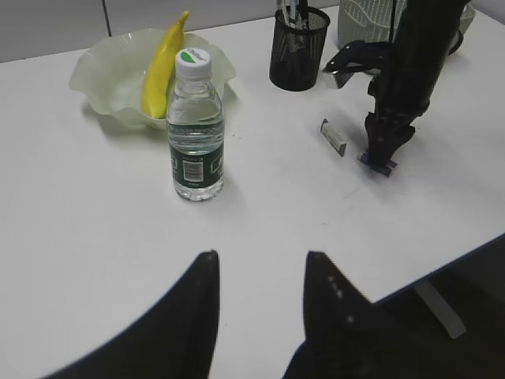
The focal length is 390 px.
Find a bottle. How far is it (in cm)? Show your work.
Pixel: (196, 130)
Opposite edges: (166, 124), (224, 124)
Span in the image = 224 - 166 = 58 px
Real span ~ 5.6 cm
Distance = focal length * real span / span in the image = 390 * 5.6 / 58 = 37.7 cm
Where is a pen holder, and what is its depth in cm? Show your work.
Pixel: (298, 49)
Opposite edges: (294, 91), (302, 21)
Span in the image = sqrt((302 - 294)**2 + (91 - 21)**2) = 70 px
Real span ~ 10.4 cm
Distance = focal length * real span / span in the image = 390 * 10.4 / 70 = 57.9 cm
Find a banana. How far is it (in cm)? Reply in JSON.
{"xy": [162, 63], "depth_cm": 55.3}
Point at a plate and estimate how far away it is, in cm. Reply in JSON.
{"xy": [103, 80], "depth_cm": 55.4}
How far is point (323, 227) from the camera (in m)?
0.44
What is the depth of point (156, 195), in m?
0.45
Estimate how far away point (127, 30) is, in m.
0.67
